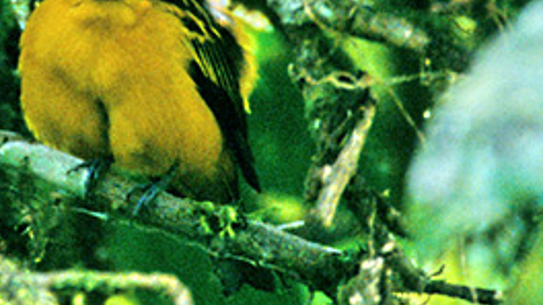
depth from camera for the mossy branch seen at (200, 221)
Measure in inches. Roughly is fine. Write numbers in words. twenty inches
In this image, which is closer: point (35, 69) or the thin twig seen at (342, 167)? the thin twig seen at (342, 167)
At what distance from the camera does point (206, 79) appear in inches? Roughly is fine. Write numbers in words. twenty-three inches
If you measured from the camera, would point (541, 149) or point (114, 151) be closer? point (541, 149)
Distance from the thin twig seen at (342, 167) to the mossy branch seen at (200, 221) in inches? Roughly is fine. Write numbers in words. two inches
